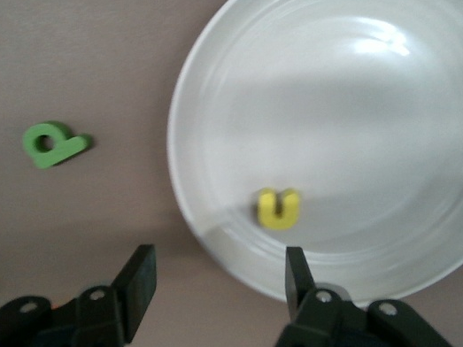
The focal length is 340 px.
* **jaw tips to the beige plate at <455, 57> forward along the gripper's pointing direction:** 0.036 metres
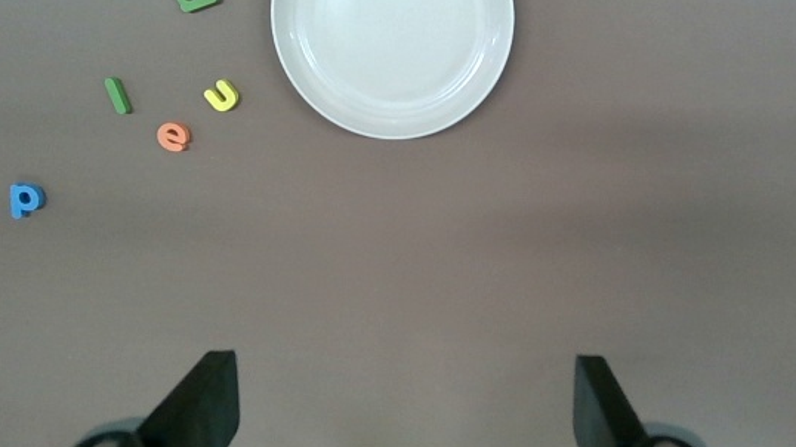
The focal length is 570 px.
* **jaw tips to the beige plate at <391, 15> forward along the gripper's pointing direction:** 0.344 metres
